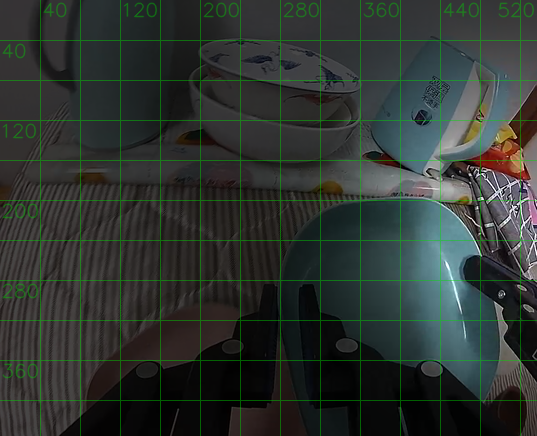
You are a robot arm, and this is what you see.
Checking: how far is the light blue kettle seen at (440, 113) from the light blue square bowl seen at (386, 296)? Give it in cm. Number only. 29
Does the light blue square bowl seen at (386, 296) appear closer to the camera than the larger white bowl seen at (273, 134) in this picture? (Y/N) Y.
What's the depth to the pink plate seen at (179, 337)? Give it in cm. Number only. 17
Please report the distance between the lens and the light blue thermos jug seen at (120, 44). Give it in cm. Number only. 19
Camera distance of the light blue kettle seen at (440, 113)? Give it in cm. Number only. 30
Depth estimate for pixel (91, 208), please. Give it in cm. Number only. 23
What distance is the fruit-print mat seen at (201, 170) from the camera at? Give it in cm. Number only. 25
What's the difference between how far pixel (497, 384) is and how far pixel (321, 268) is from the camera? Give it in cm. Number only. 6
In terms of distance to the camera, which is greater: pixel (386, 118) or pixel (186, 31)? pixel (386, 118)
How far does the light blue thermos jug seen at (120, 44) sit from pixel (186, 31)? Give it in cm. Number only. 14
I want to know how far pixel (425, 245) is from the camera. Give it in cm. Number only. 16
